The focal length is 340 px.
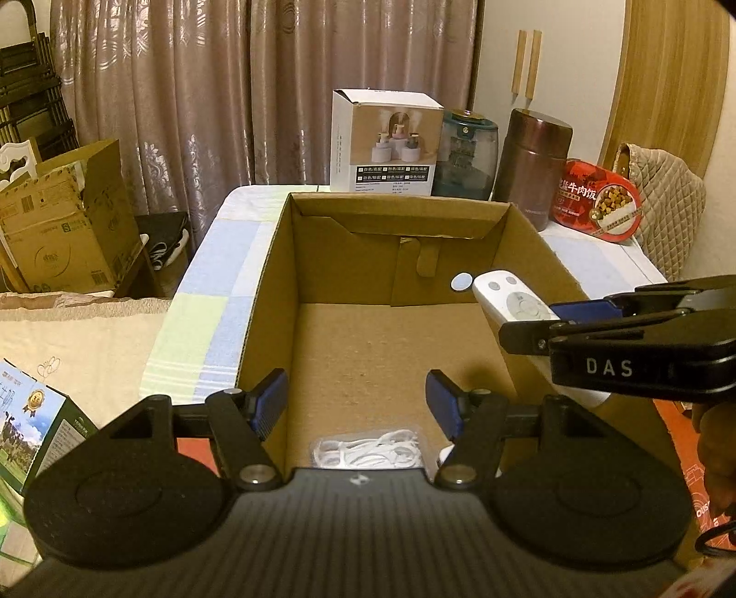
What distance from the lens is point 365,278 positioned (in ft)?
1.138

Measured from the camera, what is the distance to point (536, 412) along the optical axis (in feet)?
0.279

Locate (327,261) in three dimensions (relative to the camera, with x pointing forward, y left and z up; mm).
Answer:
(332, 31, 30)

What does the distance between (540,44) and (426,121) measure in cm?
67.9

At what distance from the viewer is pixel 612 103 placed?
49.9 cm

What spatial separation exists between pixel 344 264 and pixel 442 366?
13.7 centimetres

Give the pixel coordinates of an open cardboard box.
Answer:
(267, 294)

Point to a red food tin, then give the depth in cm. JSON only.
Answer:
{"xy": [598, 202], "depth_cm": 51.5}

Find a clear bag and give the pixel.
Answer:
(368, 451)

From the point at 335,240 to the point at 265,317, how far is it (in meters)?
0.143

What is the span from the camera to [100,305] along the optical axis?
0.712 meters

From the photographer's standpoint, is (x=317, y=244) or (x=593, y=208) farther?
(x=593, y=208)

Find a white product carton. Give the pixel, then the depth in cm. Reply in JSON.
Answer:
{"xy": [389, 142], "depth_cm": 43.3}

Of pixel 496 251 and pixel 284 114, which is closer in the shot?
pixel 496 251

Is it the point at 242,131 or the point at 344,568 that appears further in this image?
the point at 242,131

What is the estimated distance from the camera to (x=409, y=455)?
0.731 feet

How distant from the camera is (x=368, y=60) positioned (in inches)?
43.07

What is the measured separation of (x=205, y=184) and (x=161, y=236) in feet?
1.019

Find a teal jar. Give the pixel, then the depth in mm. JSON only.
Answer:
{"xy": [467, 156], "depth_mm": 467}

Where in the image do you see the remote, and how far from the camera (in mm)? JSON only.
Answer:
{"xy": [511, 299], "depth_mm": 205}

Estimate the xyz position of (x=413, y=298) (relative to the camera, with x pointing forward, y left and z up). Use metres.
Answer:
(0.367, -0.058, -0.007)

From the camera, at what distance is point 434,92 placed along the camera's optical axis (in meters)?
1.249

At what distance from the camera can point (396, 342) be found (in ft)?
1.096
